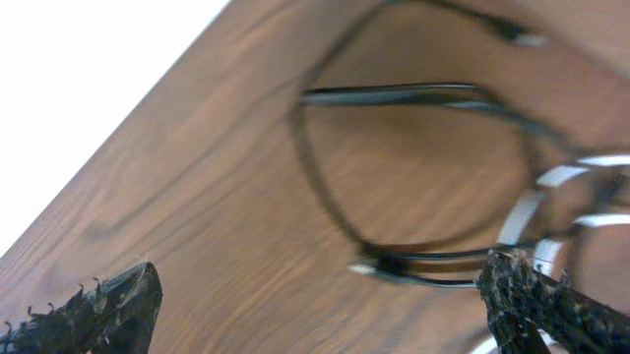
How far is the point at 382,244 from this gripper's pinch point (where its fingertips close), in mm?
127

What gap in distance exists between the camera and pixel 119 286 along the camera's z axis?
0.07 metres

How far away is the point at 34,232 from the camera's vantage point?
1.149 ft

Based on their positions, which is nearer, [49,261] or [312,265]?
[312,265]

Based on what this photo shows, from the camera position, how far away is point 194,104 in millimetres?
294

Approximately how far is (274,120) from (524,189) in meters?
0.18

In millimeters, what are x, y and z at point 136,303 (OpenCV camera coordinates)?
(-44, 32, 78)

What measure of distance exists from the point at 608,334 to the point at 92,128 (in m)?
0.38

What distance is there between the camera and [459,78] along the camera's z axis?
21.1 cm

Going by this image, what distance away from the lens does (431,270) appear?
19.9 centimetres

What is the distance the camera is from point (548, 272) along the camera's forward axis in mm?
176

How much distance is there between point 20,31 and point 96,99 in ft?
0.25

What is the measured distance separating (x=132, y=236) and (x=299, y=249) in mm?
171

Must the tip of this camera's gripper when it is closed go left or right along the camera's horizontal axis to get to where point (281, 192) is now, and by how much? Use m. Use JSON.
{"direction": "left", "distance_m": 0.024}

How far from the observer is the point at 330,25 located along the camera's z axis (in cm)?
25.5

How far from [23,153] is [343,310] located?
12.43 inches

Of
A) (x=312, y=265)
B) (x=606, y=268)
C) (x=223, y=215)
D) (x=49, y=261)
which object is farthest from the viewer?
(x=49, y=261)

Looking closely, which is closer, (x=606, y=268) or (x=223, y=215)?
(x=606, y=268)

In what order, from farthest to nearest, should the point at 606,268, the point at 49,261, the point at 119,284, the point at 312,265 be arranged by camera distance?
the point at 49,261, the point at 312,265, the point at 606,268, the point at 119,284

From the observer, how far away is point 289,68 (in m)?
0.26

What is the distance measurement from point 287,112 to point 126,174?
179mm

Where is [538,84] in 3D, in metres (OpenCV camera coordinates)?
(0.139, -0.056, 0.193)

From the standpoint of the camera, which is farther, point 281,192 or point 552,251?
point 281,192

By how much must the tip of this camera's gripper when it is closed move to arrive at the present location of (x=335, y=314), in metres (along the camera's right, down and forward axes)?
(0.016, 0.059, 0.121)

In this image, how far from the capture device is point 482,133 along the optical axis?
20.0cm

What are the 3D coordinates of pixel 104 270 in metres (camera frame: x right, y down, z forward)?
(-0.197, 0.091, 0.302)

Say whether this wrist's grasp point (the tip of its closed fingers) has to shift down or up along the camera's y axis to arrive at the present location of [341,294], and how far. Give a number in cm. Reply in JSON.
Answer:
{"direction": "down", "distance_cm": 4.6}
